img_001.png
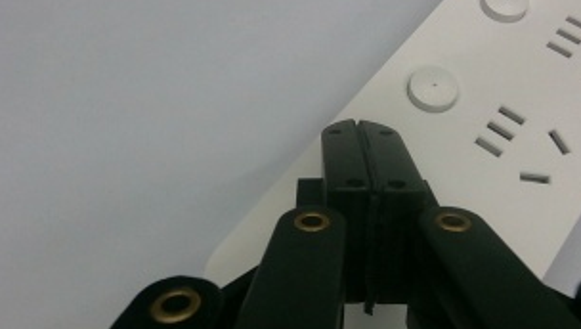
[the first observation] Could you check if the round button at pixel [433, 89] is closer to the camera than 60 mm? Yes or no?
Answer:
No.
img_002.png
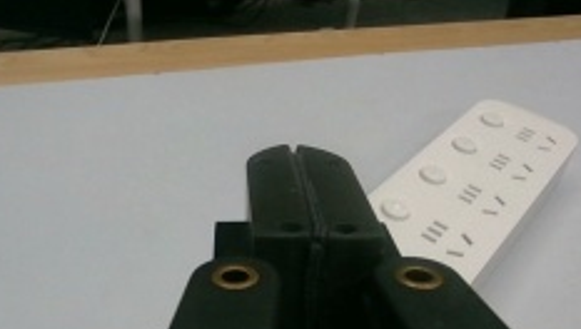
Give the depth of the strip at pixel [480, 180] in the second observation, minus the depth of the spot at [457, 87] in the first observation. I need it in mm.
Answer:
196 mm.
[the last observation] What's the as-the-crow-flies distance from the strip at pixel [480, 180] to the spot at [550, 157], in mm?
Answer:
59 mm.
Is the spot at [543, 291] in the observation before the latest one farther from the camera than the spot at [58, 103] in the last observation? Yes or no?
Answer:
No.
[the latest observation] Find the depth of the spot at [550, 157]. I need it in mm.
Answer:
344 mm.
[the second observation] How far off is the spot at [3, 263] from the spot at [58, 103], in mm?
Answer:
163 mm.
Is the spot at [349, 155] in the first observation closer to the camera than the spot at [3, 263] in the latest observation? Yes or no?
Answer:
Yes.
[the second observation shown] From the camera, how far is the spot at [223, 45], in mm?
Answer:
546 mm.
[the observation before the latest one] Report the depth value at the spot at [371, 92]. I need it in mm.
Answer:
126 mm.
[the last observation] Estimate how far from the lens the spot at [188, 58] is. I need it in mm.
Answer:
516 mm.
